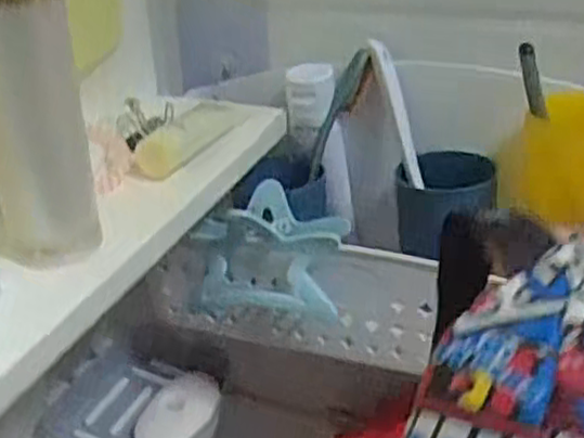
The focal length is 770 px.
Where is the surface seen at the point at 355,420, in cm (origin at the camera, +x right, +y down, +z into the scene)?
(5.1, 16.2, 62.4)

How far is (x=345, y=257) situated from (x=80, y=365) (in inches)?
8.67

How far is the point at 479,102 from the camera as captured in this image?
1.628 feet

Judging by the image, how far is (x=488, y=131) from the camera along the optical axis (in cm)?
50.1

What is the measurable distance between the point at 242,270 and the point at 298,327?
0.167 ft

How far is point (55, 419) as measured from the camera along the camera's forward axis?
517 millimetres

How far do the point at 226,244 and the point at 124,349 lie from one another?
0.532 ft

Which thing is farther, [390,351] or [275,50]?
[275,50]

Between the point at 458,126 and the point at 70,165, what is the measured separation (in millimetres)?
259

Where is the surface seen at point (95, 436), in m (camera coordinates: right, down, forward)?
(-0.133, 0.147, 0.519)

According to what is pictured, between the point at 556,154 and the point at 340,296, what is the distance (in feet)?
0.477

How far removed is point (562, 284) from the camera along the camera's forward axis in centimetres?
20.2

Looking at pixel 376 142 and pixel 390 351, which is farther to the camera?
pixel 376 142

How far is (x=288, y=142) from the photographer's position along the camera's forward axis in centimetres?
52.5

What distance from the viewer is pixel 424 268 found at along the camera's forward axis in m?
0.432

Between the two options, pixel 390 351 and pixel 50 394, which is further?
pixel 50 394

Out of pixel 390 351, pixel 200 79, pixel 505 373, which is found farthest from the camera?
pixel 200 79

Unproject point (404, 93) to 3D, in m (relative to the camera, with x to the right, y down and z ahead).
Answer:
(0.073, -0.081, 0.501)

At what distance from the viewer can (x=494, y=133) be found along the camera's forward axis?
1.645ft

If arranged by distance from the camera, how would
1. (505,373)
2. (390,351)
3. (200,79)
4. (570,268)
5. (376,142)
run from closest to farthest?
1. (505,373)
2. (570,268)
3. (390,351)
4. (376,142)
5. (200,79)

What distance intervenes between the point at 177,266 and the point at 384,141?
16.0 cm

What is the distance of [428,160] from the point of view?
0.515 meters

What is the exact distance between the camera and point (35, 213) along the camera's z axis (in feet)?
1.178
